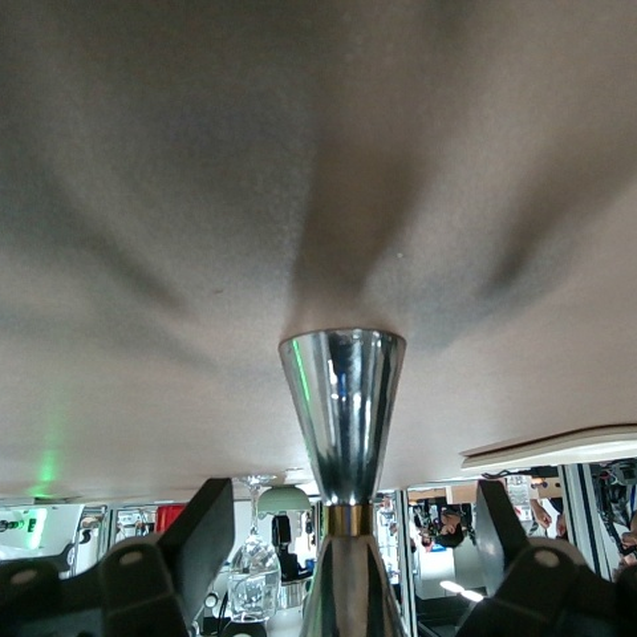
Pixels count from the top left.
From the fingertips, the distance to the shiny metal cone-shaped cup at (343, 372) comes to 2.0 in.
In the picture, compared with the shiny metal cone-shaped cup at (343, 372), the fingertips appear lower.
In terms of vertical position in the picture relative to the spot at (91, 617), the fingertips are further up.
